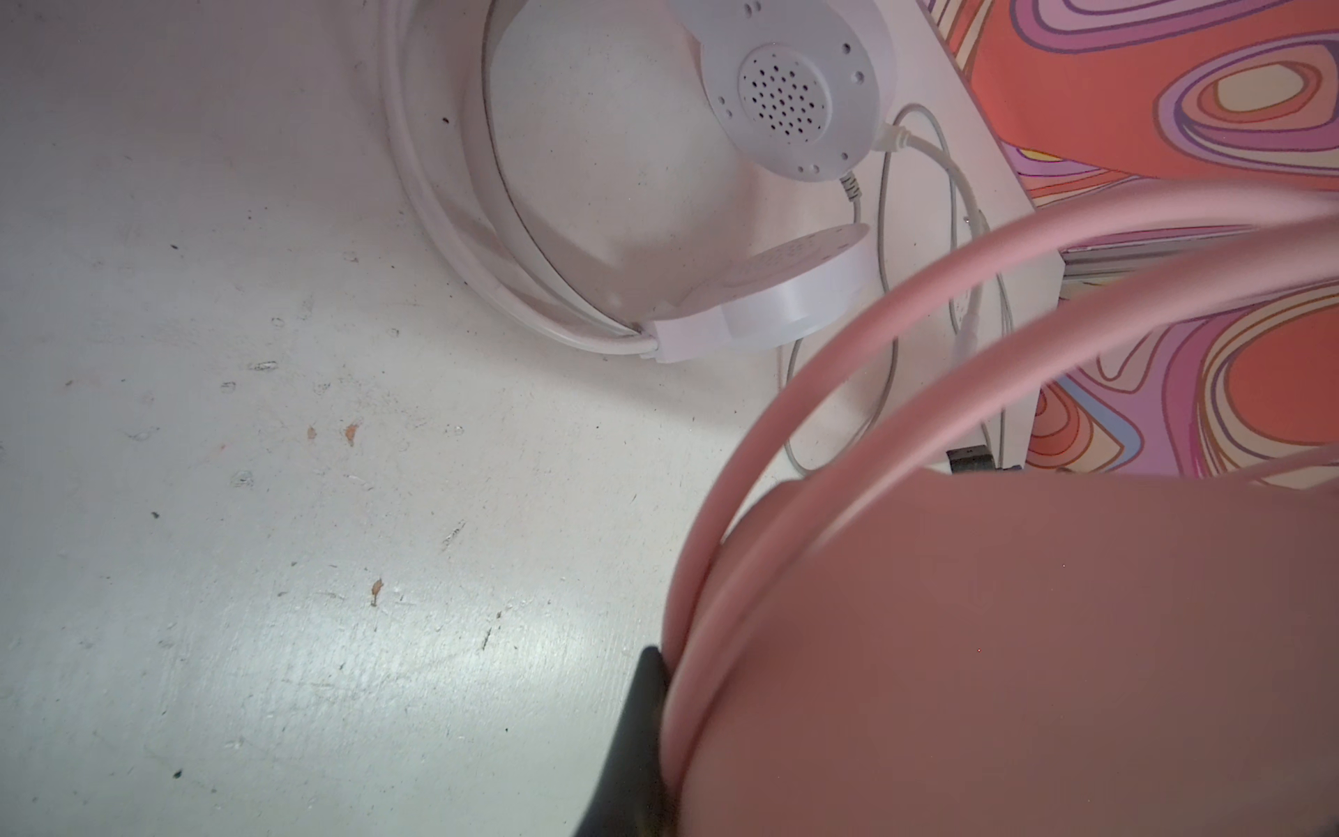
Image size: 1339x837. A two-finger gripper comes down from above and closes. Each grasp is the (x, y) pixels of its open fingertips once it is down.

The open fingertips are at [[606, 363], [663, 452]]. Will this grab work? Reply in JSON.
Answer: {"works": false, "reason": "finger_hits_object"}

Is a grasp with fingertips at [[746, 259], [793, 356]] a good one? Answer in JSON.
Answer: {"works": true}

